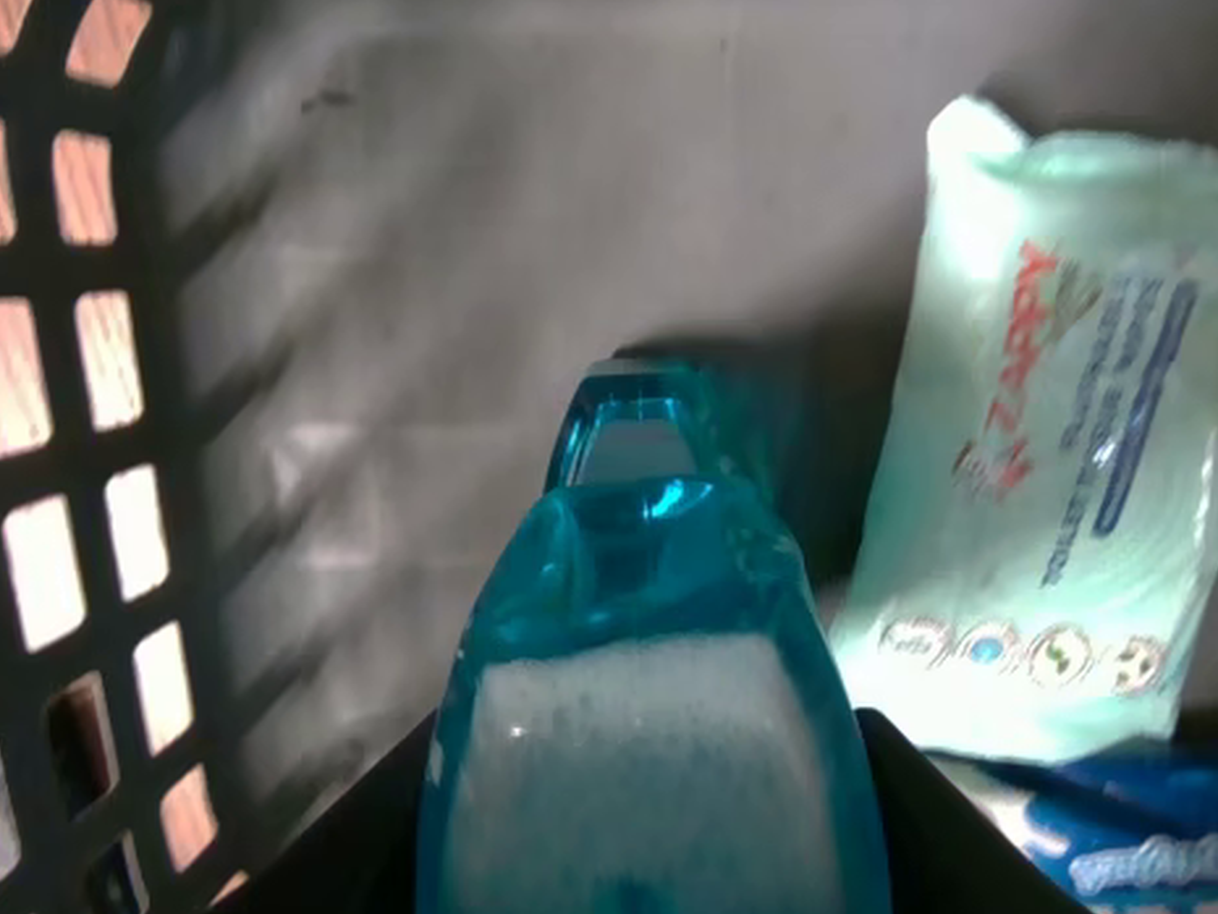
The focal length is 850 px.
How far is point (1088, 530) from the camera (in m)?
0.16
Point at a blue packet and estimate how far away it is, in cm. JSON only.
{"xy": [1187, 839], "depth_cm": 17.4}
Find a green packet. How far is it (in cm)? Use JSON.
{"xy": [1122, 250], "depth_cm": 14.8}
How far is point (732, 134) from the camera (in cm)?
17.3
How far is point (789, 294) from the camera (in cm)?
17.9
